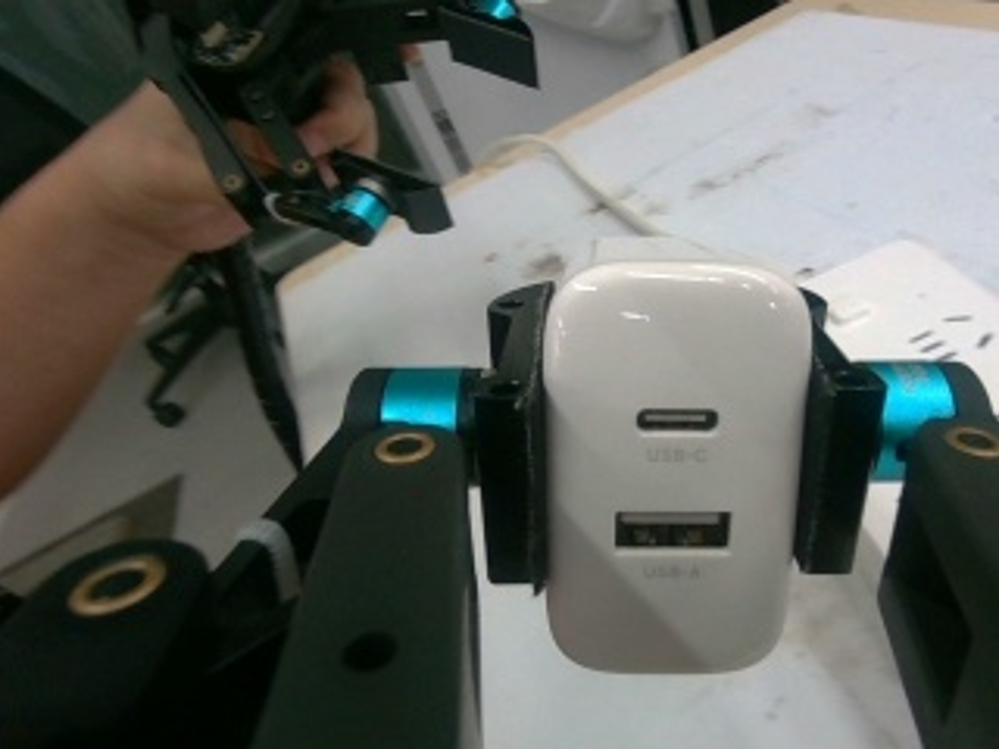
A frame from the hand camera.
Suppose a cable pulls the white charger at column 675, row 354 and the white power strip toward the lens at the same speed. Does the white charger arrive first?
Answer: Yes.
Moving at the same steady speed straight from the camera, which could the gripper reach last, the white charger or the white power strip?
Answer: The white power strip.
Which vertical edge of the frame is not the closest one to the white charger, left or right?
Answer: Left.
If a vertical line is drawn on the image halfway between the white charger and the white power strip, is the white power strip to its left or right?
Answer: Right.
